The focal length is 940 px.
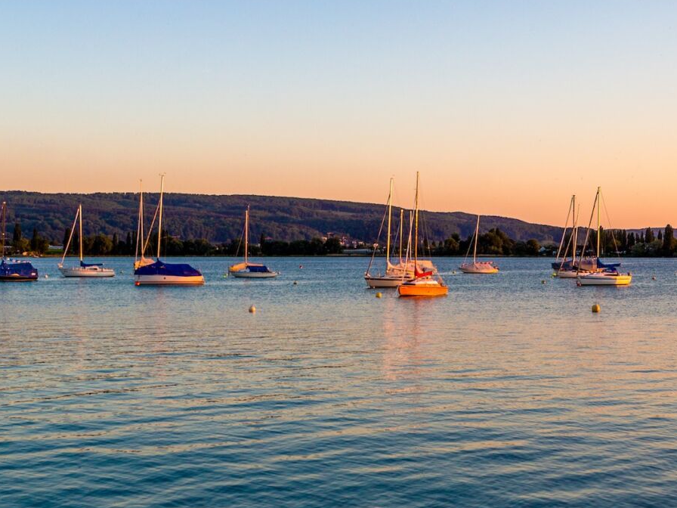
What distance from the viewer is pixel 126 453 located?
844 inches

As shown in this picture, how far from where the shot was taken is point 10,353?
43.8 metres

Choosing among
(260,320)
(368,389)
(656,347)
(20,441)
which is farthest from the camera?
(260,320)

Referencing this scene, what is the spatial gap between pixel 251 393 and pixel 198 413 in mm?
3995

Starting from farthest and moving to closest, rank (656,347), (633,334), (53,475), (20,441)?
(633,334)
(656,347)
(20,441)
(53,475)

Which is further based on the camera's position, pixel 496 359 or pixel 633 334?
pixel 633 334

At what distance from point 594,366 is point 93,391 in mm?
19497

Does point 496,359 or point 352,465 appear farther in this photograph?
point 496,359

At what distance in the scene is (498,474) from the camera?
19.2 metres

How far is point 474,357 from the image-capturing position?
41.5 m

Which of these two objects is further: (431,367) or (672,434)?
(431,367)

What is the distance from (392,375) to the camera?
35140mm

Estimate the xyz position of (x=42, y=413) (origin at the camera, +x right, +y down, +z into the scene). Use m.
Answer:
(-8.21, 4.45, 26.72)

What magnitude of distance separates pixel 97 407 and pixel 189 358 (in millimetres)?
13331

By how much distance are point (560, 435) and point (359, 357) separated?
1940 centimetres

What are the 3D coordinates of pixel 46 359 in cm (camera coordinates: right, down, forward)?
(-1250, 453, 4123)

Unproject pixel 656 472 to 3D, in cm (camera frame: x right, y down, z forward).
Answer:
(663, 454, 1922)

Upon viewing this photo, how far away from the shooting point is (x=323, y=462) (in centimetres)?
2046

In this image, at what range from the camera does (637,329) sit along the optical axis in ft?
190

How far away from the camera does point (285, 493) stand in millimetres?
17886

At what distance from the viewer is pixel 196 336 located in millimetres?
53061

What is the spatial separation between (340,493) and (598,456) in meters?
6.50

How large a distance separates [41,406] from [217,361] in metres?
12.4
